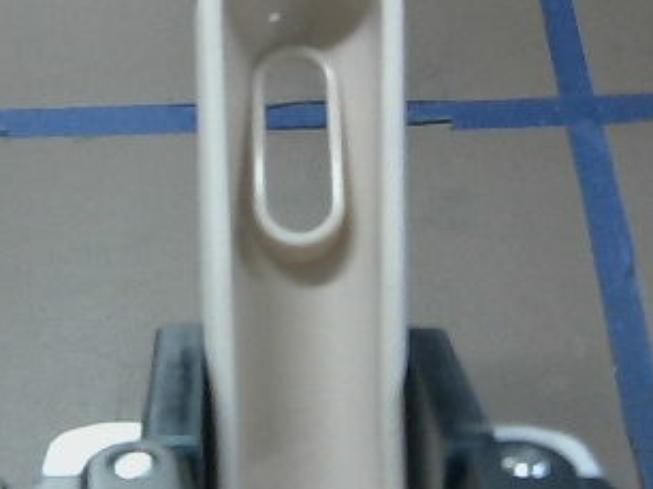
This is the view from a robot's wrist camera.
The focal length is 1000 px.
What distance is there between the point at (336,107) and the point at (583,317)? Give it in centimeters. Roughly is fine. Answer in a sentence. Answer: In the real scene, the point at (336,107) and the point at (583,317) are separated by 12 cm, point to point.
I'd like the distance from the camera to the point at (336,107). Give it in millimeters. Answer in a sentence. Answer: The point at (336,107) lies at roughly 168 mm from the camera.
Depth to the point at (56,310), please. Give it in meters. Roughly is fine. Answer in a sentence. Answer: The camera is separated from the point at (56,310) by 0.27 m.
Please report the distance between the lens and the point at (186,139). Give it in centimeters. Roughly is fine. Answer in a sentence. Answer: The depth of the point at (186,139) is 29 cm.
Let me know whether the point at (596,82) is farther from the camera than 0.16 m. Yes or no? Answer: Yes
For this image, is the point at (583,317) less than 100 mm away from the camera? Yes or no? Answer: No
